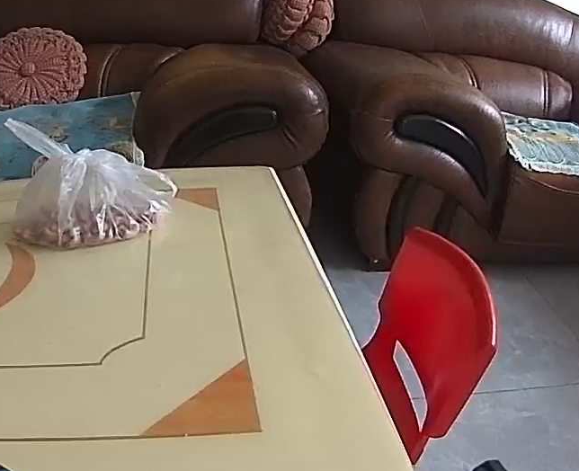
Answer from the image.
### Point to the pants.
No pants in view, so I can't say.

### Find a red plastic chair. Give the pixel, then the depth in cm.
x=437, y=335, 68 centimeters

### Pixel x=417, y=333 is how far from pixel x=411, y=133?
~87 centimeters

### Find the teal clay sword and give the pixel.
I don't see any teal clay sword in this image.

